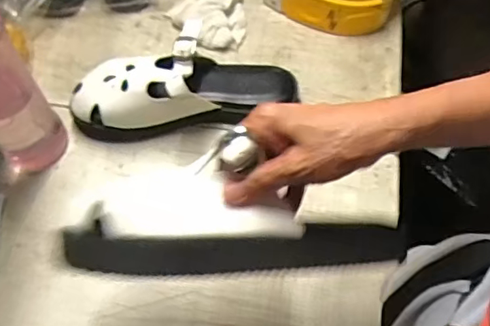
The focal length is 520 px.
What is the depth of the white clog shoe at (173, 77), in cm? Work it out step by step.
Edges: (69, 111), (291, 72)
Real span across the view ≈ 25.5 cm
Span in pixels = √((291 − 69)² + (111 − 72)²) = 225 px
Distance from the camera = focal length × real span / span in pixels = 520 × 25.5 / 225 = 58.9 cm
